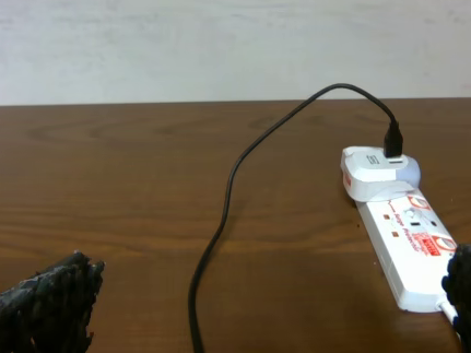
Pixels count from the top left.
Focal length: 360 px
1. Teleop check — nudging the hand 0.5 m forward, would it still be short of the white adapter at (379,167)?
no
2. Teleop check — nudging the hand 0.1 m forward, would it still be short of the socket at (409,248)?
yes
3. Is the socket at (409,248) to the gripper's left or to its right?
right
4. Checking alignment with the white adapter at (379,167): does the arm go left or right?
right
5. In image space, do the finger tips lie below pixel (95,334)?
no
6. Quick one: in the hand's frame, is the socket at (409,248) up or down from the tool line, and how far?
down 0.121 m
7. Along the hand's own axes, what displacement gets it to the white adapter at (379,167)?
right 0.111 m, down 0.081 m, forward 0.232 m
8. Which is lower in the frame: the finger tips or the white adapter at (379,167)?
the finger tips
